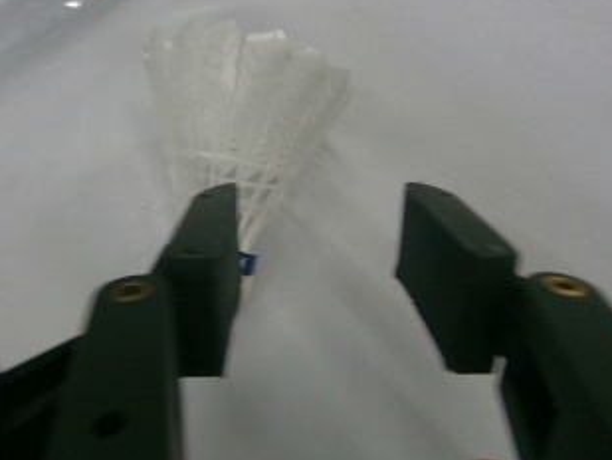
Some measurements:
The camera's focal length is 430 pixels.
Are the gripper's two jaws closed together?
No, they are apart.

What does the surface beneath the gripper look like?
It is a plain, smooth, pale grey or white surface.

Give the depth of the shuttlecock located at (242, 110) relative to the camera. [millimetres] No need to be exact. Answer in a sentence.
I'd say 155 millimetres.

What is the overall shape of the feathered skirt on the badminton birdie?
It is a cone that flares out like a fan.

